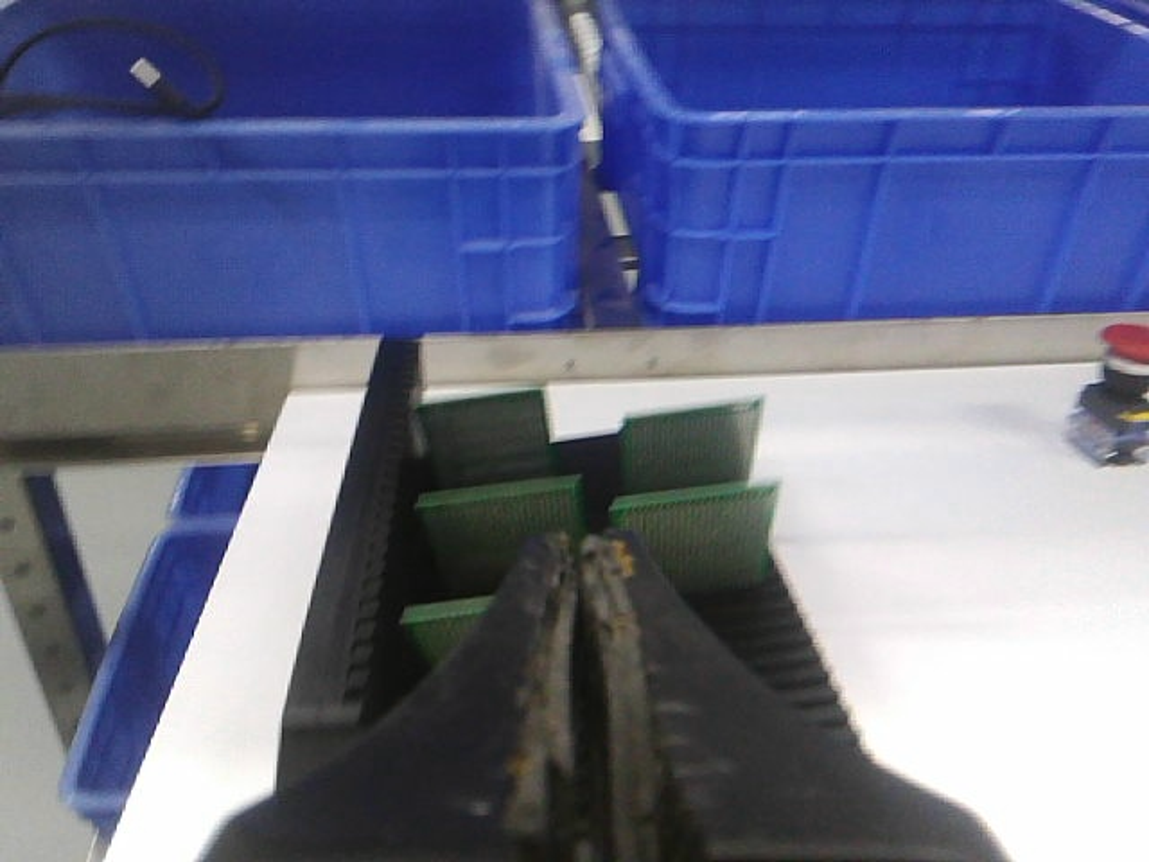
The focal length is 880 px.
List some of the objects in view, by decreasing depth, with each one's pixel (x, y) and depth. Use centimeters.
- blue plastic bin: [144, 654]; 87.3 cm
- blue plastic bin: [774, 160]; 53.4 cm
- blue plastic bin: [399, 167]; 51.1 cm
- green rectangular block: [501, 437]; 40.6 cm
- green rectangular block: [711, 444]; 39.4 cm
- green rectangular block: [478, 534]; 34.0 cm
- green rectangular block: [715, 537]; 33.7 cm
- green rectangular block: [435, 629]; 28.3 cm

